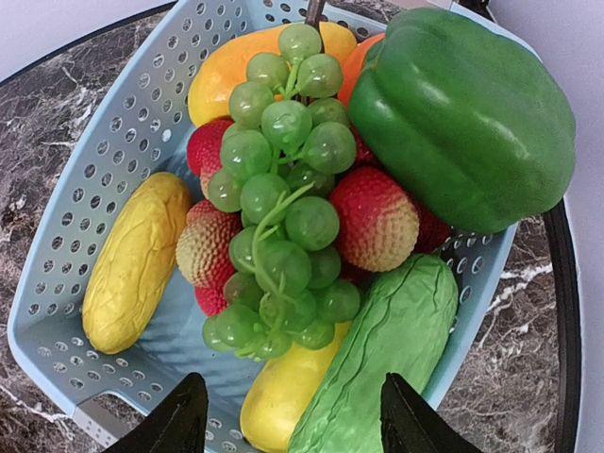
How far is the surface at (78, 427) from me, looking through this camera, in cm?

19.8

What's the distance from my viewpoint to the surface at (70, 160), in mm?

139

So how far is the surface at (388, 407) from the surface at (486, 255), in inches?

3.2

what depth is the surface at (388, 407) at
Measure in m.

0.086

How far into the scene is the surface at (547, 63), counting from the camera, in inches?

8.7

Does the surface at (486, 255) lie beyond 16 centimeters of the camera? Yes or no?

no

